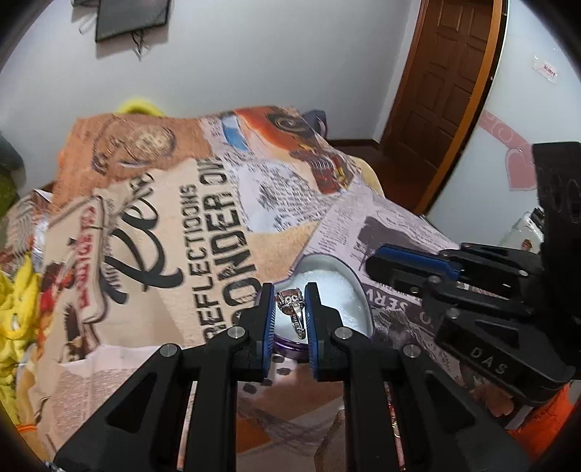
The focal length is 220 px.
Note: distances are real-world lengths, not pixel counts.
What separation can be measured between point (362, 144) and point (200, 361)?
91.60 inches

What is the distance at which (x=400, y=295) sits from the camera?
21.7 centimetres

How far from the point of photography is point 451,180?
96.6 centimetres

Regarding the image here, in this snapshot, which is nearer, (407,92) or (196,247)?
(196,247)

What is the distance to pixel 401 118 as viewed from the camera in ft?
5.47

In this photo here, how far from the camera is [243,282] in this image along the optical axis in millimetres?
220

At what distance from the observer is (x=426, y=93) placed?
134.6 cm

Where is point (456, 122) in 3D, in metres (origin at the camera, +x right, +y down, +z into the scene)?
(1.290, -0.869, 1.215)

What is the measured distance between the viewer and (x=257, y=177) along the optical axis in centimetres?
33.1

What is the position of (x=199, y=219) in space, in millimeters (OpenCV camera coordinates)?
(-112, -18, 257)

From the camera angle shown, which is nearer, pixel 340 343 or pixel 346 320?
pixel 340 343

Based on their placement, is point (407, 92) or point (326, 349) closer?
point (326, 349)

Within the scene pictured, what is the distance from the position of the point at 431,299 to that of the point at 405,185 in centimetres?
189.3

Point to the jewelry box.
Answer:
[336, 291]

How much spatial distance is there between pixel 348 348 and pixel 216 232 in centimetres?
21.8

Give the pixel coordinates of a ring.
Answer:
(291, 307)

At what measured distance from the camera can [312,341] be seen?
0.08 m

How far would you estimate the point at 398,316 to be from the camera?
19.8 cm

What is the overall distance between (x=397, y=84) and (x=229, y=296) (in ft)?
7.25
